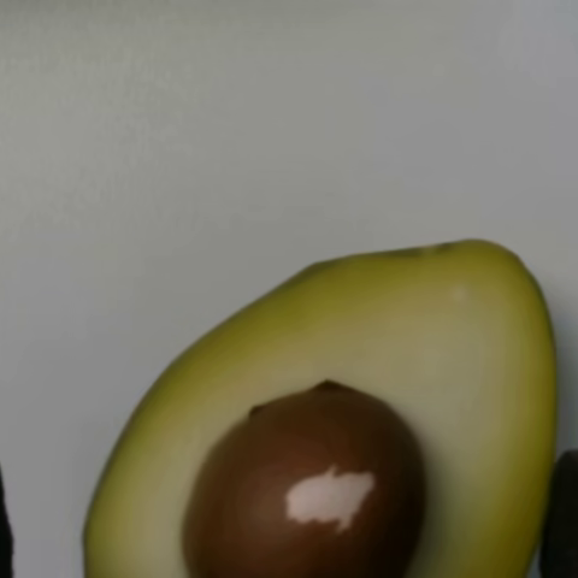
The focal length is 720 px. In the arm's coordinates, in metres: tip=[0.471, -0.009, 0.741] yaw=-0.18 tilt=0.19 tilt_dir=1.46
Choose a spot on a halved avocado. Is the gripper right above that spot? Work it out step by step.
Halved avocado: at (370, 396)
Where the gripper would land: (273, 480)
Offset right in the image ≈ 0.016 m
Offset up in the image ≈ 0.015 m
Image right, in the arm's axes = (cos(yaw), sin(yaw)) = (cos(-0.18), sin(-0.18)) = (0.984, -0.179)
Image up, in the arm's axes = (-sin(yaw), cos(yaw)) = (0.179, 0.984)
Move = offset right · image right + offset up · image up = 0.016 · (0.984, -0.179) + 0.015 · (0.179, 0.984) = (0.018, 0.012) m
Goal = tip + move = (0.471, -0.009) + (0.018, 0.012) = (0.489, 0.003) m
Distance to move = √(0.018² + 0.012²) = 0.022 m
Lined up (within 0.02 m)? 0.022 ≥ 0.02, so no
